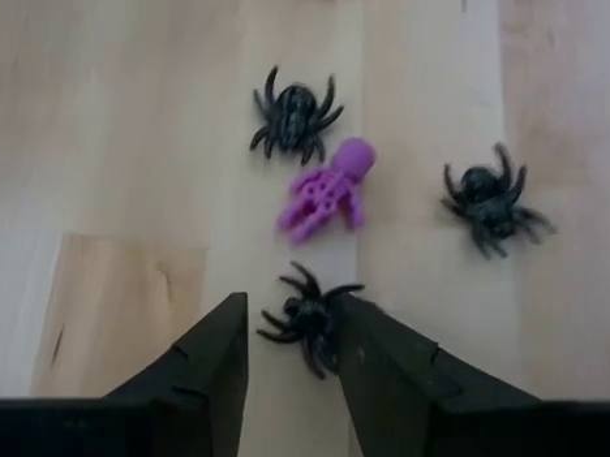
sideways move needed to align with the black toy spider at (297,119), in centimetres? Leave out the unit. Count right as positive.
0.3
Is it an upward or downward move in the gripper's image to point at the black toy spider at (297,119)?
up
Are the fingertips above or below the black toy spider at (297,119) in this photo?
below
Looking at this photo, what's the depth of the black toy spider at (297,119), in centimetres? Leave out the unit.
13.0
